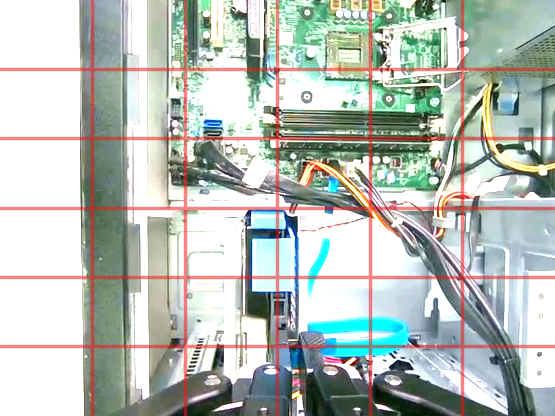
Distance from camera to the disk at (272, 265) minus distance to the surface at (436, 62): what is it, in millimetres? about -150 millimeters
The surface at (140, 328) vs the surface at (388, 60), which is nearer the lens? the surface at (140, 328)
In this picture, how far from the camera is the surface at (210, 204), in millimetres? about 172 millimeters
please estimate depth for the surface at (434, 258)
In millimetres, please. about 249 millimeters
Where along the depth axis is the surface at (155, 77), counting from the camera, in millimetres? about 255 millimeters
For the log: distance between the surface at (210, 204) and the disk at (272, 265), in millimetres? about 42 millimeters
